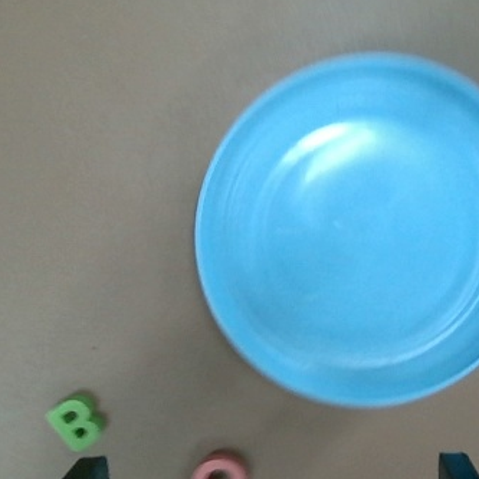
Tell me which is smaller in real life, the green letter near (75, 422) or the blue plate near (370, 216).
=> green letter
If the green letter near (75, 422) marks the destination, how far should the blue plate near (370, 216) travel left/right, up/down and forward/back as the camera sees it? I need it in cm.
=> left 18.0, down 12.5, forward 0.8
